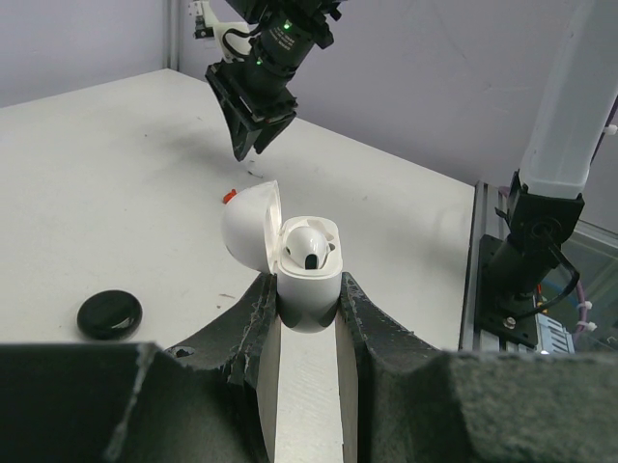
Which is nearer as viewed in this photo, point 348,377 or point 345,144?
point 348,377

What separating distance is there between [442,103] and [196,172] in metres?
0.469

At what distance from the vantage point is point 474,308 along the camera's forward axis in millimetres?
449

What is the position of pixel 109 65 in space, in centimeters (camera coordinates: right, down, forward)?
(-38.4, -32.7, 72.0)

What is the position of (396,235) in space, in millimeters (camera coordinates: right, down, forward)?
(121, 1, 526)

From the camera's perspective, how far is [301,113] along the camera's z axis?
813 mm

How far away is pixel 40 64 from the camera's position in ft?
1.964

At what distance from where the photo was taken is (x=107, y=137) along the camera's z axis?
555 mm

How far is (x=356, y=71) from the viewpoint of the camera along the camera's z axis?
0.730 m

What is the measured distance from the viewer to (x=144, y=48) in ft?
2.564

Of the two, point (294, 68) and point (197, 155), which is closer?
point (294, 68)

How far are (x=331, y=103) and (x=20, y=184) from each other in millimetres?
556

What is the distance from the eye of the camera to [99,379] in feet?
0.107

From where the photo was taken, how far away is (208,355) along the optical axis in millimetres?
69

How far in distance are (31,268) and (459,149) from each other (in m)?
0.700

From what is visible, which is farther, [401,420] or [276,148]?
[276,148]

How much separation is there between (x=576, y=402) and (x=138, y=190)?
20.01 inches
